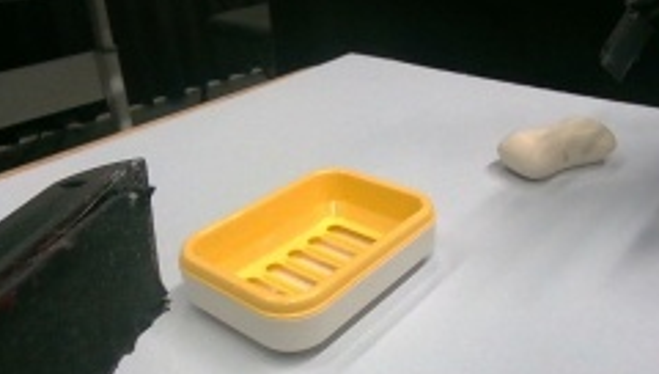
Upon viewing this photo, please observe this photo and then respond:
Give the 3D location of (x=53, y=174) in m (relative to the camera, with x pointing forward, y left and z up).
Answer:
(0.507, 0.222, 0.011)

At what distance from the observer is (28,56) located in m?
2.137

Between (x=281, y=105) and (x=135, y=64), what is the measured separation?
6.483 feet

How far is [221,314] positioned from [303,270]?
5.7cm

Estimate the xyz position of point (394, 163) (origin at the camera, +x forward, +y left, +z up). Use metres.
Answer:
(0.483, -0.054, 0.019)

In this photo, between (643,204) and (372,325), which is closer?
(372,325)

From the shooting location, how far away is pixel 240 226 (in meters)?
0.347

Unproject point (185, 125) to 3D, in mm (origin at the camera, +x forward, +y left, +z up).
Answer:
(595, 138, 61)

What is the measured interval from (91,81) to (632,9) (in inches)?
76.98

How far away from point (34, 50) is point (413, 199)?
6.976 ft

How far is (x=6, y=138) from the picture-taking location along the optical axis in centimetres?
225.0

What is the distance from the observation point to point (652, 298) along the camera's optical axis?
31.0cm

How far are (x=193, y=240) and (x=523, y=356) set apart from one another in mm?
179

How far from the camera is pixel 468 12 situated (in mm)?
972

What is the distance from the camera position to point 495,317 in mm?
307

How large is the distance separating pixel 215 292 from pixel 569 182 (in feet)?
0.909

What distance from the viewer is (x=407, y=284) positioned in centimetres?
33.9

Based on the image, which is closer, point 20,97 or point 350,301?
point 350,301

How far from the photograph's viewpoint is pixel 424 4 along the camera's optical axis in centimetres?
106.0

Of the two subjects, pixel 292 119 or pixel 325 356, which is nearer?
pixel 325 356

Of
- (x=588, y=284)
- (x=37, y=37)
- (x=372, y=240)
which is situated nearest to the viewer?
(x=588, y=284)

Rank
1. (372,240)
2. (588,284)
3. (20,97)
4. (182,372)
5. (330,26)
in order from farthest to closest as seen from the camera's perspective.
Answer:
(20,97)
(330,26)
(372,240)
(588,284)
(182,372)

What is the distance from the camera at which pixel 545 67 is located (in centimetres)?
86.3
